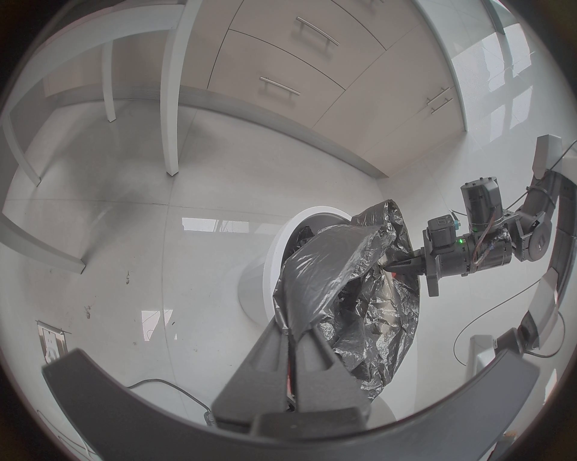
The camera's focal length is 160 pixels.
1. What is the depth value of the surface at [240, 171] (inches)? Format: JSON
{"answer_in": 18.6}
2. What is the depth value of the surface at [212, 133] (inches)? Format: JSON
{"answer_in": 18.2}
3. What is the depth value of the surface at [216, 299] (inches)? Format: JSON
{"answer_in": 12.4}
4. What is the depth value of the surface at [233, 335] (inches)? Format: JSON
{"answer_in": 11.9}
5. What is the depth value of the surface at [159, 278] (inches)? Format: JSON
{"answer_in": 10.4}
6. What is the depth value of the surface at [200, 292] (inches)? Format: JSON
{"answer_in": 11.9}
